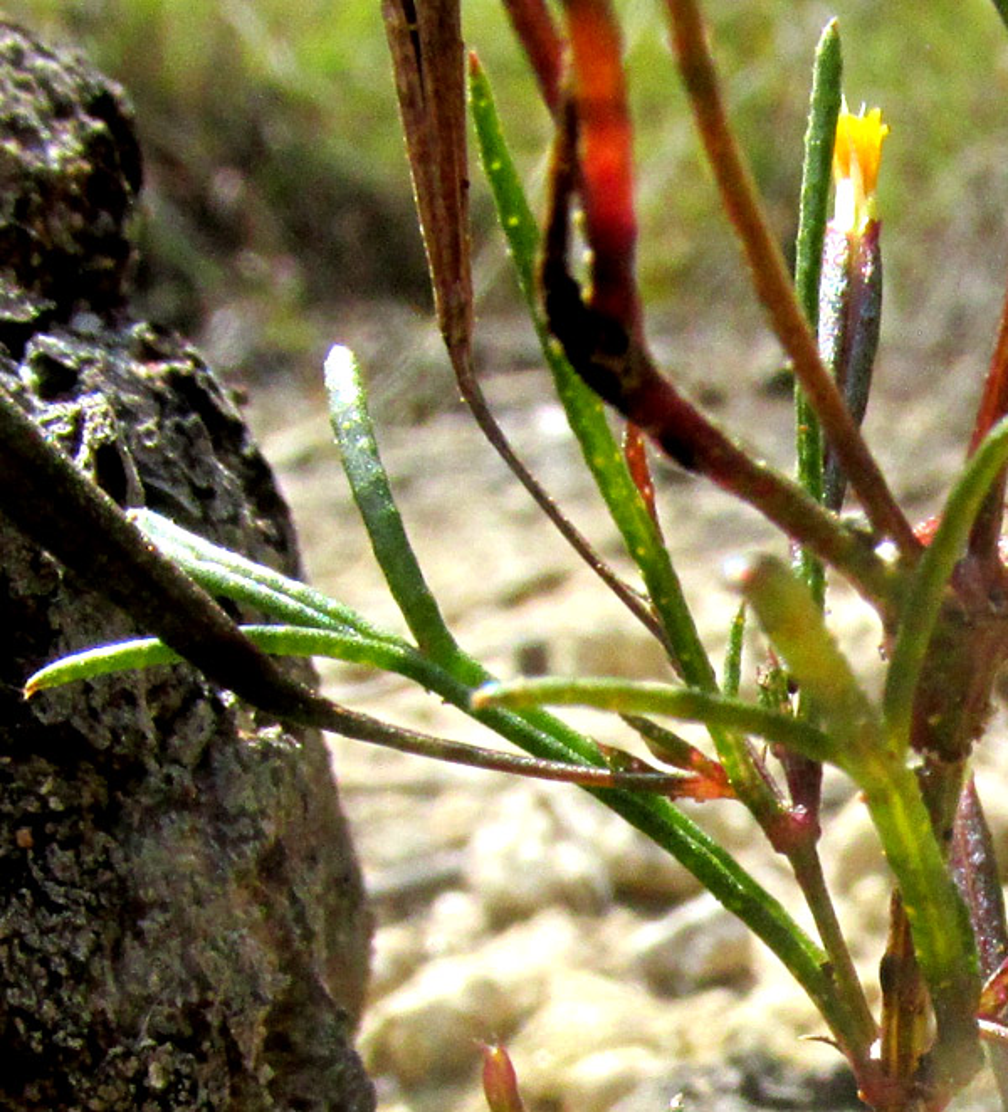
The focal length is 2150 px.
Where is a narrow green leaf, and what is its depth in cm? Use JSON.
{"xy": [587, 402], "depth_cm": 9.2}
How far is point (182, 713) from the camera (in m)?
0.108
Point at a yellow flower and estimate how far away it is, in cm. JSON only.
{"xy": [857, 167], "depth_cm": 9.8}
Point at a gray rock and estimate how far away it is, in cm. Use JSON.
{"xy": [691, 949], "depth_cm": 15.2}
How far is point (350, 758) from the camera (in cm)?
19.5
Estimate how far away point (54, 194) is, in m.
0.122
